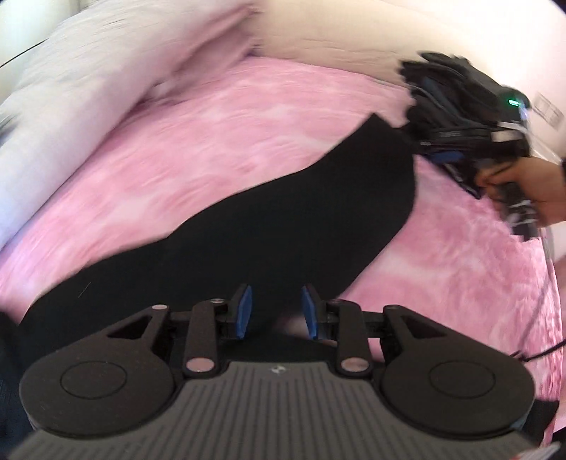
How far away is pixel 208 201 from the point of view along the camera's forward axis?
31.7 cm

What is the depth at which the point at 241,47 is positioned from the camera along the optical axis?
1.975ft

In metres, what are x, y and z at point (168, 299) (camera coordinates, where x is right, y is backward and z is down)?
(-0.101, -0.222, 0.063)

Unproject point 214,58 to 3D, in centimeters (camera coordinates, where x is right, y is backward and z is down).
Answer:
(-16.0, -54.5, -42.8)

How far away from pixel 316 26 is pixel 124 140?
0.577 meters

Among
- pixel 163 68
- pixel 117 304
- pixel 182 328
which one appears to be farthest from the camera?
pixel 163 68

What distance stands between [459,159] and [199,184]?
383 millimetres

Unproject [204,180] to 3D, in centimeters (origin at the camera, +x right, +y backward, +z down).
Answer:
(-9.9, -33.9, -6.6)

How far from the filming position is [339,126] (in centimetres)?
44.4

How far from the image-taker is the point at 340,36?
56.3cm

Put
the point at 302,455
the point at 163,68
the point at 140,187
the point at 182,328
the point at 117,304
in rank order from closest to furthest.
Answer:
1. the point at 302,455
2. the point at 182,328
3. the point at 117,304
4. the point at 140,187
5. the point at 163,68

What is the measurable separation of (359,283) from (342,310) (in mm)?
172

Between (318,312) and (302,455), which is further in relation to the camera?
(318,312)

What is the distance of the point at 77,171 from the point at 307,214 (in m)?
0.390

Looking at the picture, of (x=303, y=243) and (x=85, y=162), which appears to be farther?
(x=85, y=162)

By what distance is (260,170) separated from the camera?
0.357m

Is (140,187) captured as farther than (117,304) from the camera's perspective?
Yes

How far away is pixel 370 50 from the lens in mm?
557

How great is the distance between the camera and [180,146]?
38.7 cm

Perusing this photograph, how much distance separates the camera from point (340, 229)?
0.926ft

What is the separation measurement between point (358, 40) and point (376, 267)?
62.9 cm

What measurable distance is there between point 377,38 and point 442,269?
622 millimetres

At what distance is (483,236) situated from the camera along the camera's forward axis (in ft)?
0.980
